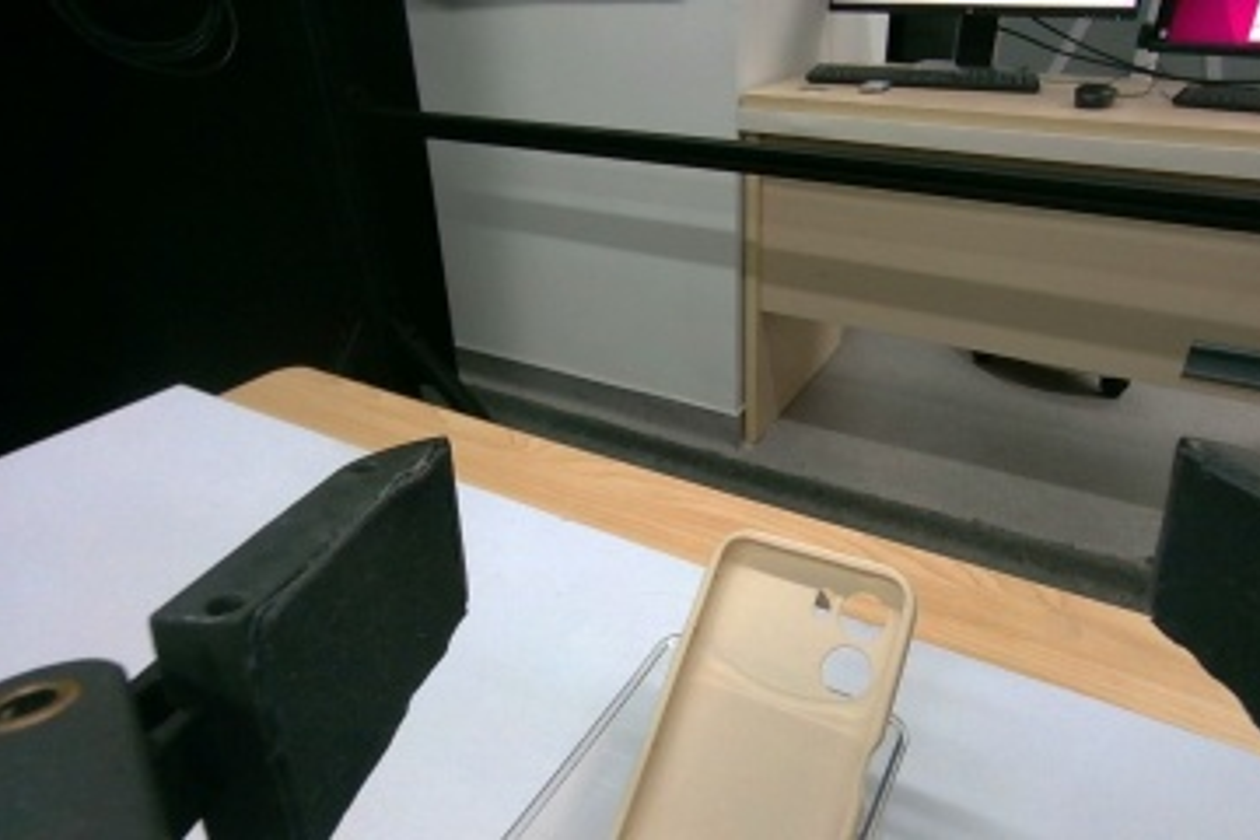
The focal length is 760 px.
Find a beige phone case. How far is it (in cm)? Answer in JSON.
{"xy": [782, 684], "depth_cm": 28.0}
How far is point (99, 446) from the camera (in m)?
0.56
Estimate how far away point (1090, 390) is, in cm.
197.5
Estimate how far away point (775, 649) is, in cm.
28.7
